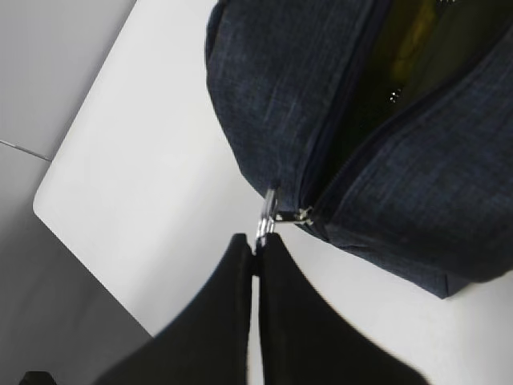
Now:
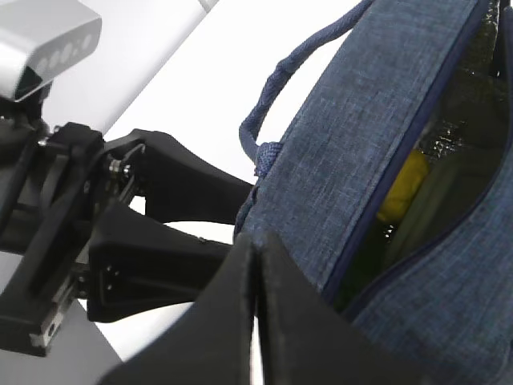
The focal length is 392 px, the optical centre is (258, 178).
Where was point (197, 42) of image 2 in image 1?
out of view
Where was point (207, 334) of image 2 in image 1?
on the gripper
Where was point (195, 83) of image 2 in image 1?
[171, 14]
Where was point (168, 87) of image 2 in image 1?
[144, 26]
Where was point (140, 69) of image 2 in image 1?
[110, 12]
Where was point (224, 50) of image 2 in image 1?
out of view
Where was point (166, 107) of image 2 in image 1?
[145, 49]
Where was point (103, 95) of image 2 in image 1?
[77, 50]
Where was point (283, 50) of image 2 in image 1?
out of view
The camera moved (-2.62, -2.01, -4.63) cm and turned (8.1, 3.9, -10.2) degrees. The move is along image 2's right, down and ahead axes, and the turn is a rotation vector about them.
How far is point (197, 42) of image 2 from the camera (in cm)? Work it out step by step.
Same point in image 1: out of view, so can't triangulate
Depth by eye ≈ 67.0 cm
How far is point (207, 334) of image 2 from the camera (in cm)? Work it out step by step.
Same point in image 1: it moves with the camera, so can't triangulate
Depth by eye ≈ 6.9 cm
